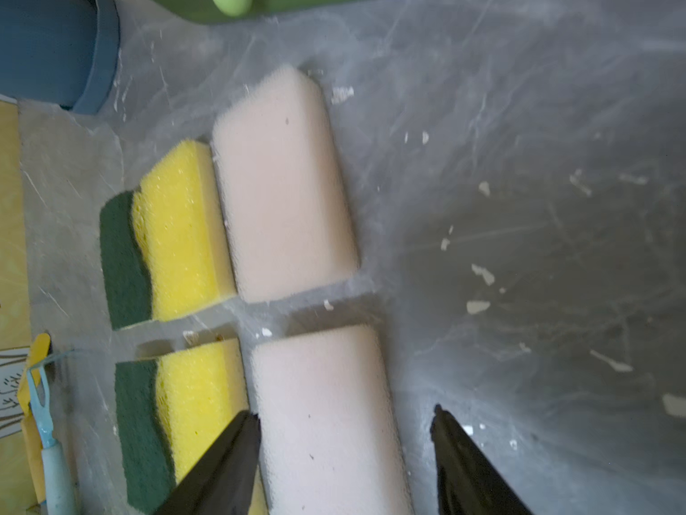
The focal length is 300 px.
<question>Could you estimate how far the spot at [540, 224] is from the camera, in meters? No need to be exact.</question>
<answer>about 0.12 m</answer>
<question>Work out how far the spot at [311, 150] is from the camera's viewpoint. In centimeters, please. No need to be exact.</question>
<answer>about 16 cm</answer>
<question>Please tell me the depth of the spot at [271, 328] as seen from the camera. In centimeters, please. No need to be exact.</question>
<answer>about 20 cm</answer>
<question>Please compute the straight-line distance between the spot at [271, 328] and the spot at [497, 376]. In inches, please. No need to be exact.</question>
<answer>about 5 in</answer>
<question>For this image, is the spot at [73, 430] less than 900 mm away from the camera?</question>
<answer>yes</answer>
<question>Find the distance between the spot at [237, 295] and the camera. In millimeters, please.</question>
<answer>about 221 mm</answer>
